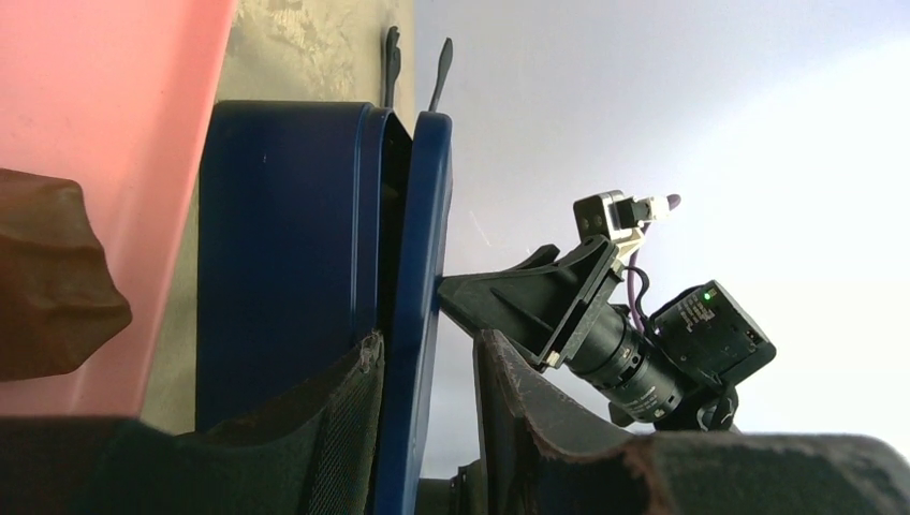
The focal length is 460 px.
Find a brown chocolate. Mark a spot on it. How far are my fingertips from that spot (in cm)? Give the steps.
Where the fingertips would meet: at (437, 340), depth ≈ 14.8 cm
Brown chocolate: at (64, 308), depth ≈ 8.3 cm
Ahead = object depth − fingertip depth = 8.3 − 14.8 = -6.5 cm
Right of the fingertips ≈ -6.5 cm
Down from the fingertips ≈ -1.6 cm
Total distance = √(ahead² + right² + down²) = √((-6.5)² + (-6.5)² + (-1.6)²) = 9.3 cm
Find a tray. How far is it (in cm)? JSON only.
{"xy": [112, 61], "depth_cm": 10.9}
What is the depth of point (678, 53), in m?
0.611
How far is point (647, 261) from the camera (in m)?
0.688
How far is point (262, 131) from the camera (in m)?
0.156
